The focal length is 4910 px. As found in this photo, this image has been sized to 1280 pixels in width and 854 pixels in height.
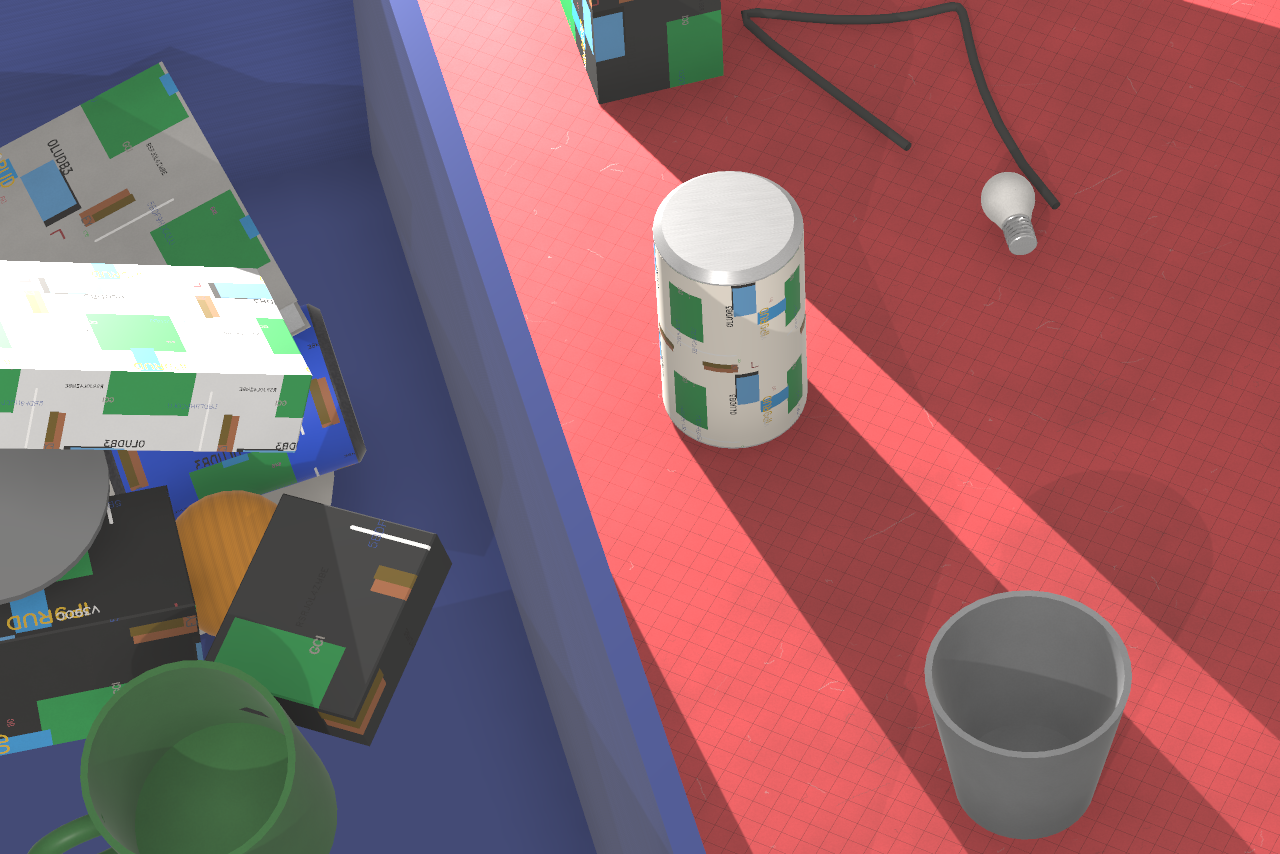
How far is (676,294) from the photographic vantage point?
2.146 metres

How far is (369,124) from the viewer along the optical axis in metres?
2.317

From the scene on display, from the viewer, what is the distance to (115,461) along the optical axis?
7.005ft

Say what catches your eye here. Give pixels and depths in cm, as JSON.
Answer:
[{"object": "bulb", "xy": [1011, 209], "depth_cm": 227.6}]

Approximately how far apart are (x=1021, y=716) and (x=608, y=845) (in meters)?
0.200

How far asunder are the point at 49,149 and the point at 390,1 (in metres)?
0.205

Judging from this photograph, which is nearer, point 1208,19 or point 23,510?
point 23,510

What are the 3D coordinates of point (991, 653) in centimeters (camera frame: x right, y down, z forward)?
(14.9, 9.6, 208.2)

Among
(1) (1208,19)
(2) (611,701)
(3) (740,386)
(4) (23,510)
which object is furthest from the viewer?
(1) (1208,19)

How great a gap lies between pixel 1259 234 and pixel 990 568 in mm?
233

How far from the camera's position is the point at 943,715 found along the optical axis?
2.027m

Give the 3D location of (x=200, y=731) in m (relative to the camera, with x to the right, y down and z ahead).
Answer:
(-0.181, 0.125, 2.019)

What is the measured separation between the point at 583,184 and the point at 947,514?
0.261 m

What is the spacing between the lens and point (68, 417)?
1.989m

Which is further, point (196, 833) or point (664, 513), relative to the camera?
point (664, 513)

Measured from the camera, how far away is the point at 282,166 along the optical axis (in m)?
2.328

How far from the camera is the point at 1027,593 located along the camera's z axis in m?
2.064

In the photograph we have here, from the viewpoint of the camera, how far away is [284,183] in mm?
2328
